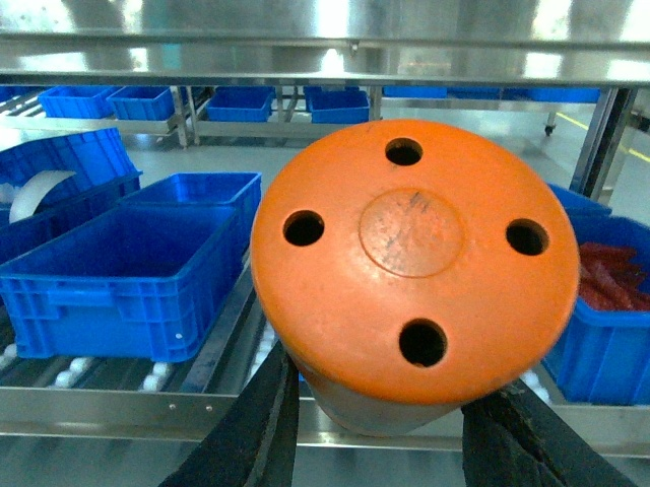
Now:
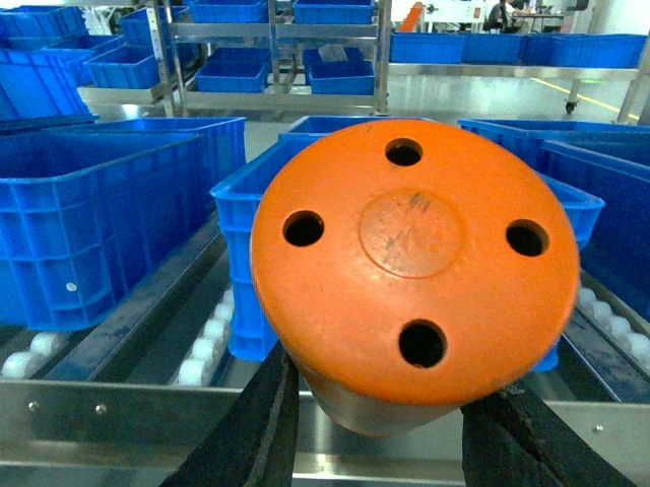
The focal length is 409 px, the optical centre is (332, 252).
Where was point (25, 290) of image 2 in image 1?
[152, 338]
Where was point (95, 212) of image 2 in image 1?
[191, 289]
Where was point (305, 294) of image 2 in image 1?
moved
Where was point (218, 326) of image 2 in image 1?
[264, 357]
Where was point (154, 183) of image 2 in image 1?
[214, 257]
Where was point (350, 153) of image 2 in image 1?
moved
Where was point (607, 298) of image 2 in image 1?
hidden
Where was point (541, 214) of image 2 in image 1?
on the gripper
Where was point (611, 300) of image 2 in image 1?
hidden
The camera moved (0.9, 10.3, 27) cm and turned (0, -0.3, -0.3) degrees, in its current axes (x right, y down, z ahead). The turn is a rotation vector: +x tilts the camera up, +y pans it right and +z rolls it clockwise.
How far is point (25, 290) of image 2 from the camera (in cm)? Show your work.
Match in image 1: (152, 338)
Lens distortion: small
Without the rotation = (152, 338) rotated by (0, 0.3, 0.3) degrees = (154, 337)
Disparity in x = 154 - 25 = 129 px
Pixels from centre = 154 - 332 = -178 px
Depth = (focal length · move right - pixels from centre · move ahead) / disparity = (409 · 0.9 - (-178) · 27) / 129 = (368.1 - (-4806)) / 129 = 5174.1 / 129 = 40.1 cm
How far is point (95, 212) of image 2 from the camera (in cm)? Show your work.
Match in image 1: (191, 289)
Lens distortion: small
Without the rotation = (191, 289) rotated by (0, 0.3, 0.3) degrees = (193, 288)
Disparity in x = 193 - 95 = 98 px
Pixels from centre = 193 - 332 = -139 px
Depth = (focal length · move right - pixels from centre · move ahead) / disparity = (409 · 0.9 - (-139) · 27) / 98 = (368.1 - (-3753)) / 98 = 4121.1 / 98 = 42.1 cm
